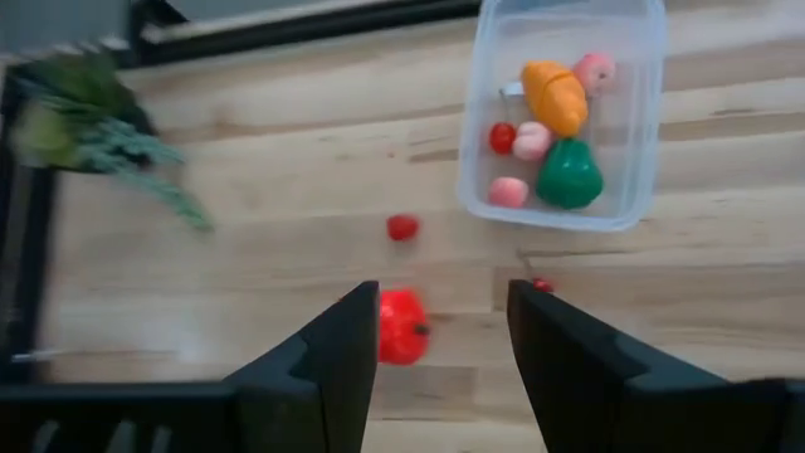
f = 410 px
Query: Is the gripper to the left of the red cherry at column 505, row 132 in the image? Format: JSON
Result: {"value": true}
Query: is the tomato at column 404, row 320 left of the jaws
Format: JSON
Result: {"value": true}
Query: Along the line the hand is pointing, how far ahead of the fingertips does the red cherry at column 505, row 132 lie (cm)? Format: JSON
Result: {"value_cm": 24.8}
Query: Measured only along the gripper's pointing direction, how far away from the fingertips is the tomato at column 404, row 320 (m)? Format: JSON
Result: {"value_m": 0.168}
